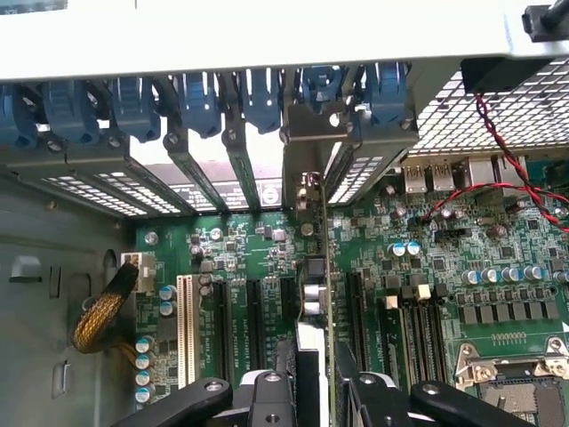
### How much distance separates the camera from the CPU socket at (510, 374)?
Roughly 210mm.

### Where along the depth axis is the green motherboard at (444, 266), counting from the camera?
Roughly 223mm.

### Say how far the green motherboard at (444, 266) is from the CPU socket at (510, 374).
Roughly 74mm.

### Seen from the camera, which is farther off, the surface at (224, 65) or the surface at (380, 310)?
The surface at (380, 310).

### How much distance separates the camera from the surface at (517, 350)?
Roughly 214mm.

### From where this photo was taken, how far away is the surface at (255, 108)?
Roughly 110mm.

